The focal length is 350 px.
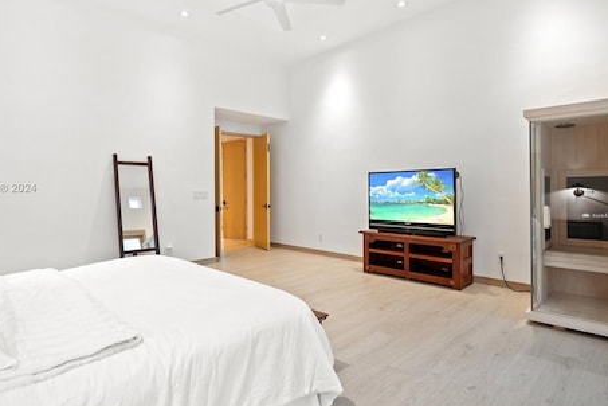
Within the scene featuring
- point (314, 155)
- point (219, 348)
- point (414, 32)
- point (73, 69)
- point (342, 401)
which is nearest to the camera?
point (219, 348)

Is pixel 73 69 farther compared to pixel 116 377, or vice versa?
pixel 73 69

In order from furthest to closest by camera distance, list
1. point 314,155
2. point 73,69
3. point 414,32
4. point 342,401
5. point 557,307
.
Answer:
point 314,155, point 414,32, point 73,69, point 557,307, point 342,401

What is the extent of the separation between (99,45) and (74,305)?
12.4 ft

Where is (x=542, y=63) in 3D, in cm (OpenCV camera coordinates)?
(253, -148, 376)

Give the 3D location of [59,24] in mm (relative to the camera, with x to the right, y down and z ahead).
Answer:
(-2767, -2015, 3816)

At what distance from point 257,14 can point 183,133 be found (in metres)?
1.91

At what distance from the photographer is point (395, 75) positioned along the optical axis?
497 centimetres

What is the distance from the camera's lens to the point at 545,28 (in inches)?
147

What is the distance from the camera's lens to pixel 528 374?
7.47 ft

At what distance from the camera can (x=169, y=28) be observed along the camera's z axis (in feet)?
15.4

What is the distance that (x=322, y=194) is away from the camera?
603 centimetres

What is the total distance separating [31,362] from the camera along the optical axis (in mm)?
1083

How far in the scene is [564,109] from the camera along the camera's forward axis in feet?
9.09

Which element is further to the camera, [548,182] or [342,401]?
[548,182]

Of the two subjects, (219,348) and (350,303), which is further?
(350,303)

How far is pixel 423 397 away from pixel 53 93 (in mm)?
4531

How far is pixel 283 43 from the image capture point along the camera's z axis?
5.45m

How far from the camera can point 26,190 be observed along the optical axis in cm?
367

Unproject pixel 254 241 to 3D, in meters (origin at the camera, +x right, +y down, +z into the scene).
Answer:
(-1.01, 0.75, 7.08)

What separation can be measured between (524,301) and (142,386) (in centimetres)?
371

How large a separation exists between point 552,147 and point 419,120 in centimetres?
183

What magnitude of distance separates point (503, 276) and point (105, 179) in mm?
4855
